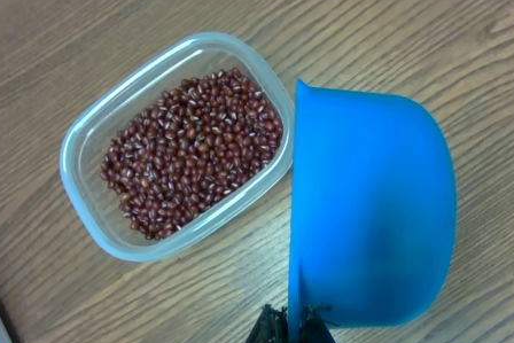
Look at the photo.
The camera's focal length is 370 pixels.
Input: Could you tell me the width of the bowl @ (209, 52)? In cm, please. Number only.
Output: 16.1
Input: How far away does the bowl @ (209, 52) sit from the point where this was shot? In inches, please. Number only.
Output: 10.1
